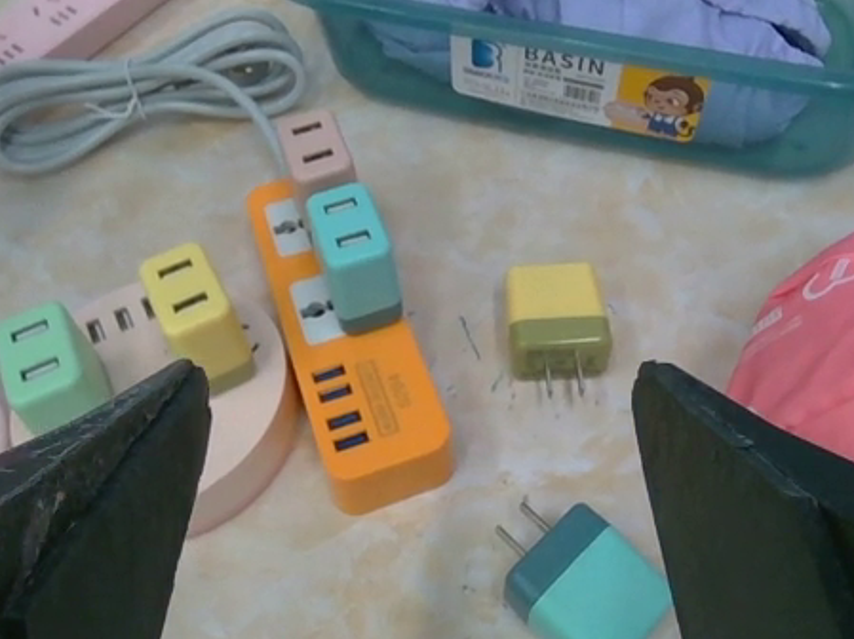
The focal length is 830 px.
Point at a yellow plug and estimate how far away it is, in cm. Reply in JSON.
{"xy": [558, 320], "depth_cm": 33.7}
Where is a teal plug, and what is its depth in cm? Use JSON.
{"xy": [586, 586], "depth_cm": 27.0}
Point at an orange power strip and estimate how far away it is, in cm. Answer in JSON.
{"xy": [375, 383], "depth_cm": 31.8}
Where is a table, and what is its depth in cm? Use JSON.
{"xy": [784, 240], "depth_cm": 39.6}
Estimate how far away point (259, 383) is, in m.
0.32
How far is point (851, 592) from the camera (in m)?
0.07
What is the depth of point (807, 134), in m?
0.39
